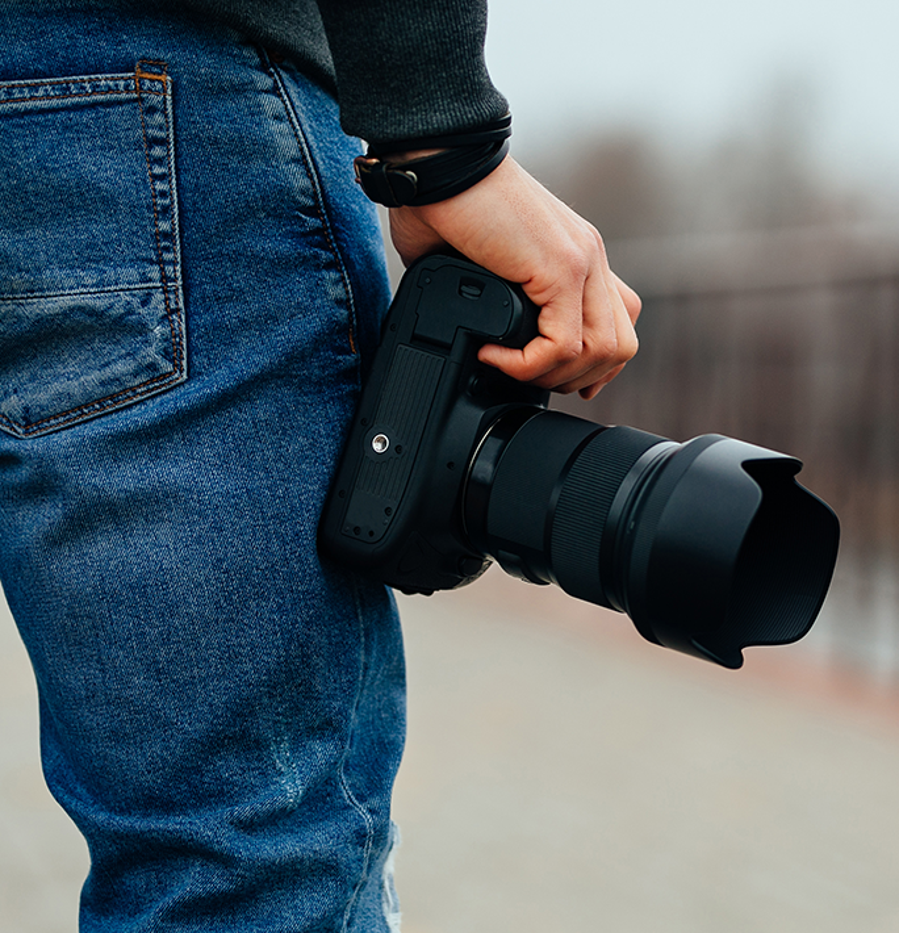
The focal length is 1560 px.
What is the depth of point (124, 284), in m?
0.64
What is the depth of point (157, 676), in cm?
63.8
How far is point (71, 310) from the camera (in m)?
0.63
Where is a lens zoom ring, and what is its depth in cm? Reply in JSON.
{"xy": [592, 507], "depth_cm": 68.8}
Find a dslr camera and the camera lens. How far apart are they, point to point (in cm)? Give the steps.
Dslr camera: pixel (564, 488), depth ≈ 69.6 cm
Camera lens: pixel (655, 527), depth ≈ 65.2 cm
Gap across the image ≈ 3.8 cm
Depth gap = 69.6 - 65.2 = 4.4 cm
Total distance = sqrt(gap across the image^2 + depth gap^2) = sqrt(3.8^2 + 4.4^2) = 5.8 cm
